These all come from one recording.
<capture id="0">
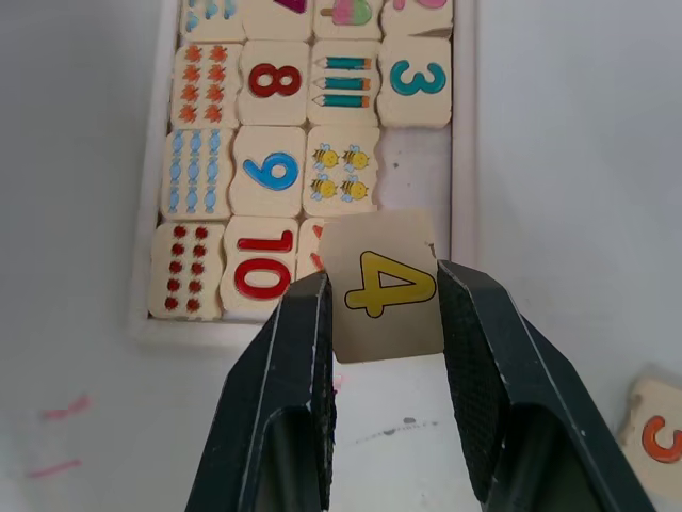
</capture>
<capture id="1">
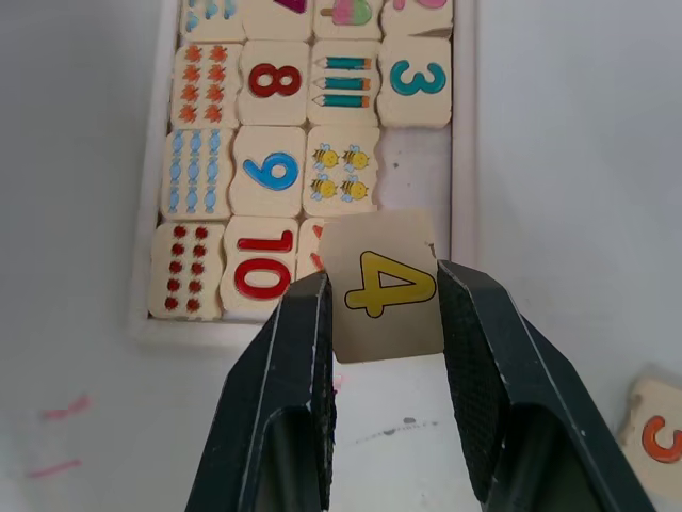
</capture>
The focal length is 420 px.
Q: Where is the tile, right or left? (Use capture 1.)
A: left
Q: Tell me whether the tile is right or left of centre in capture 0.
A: left
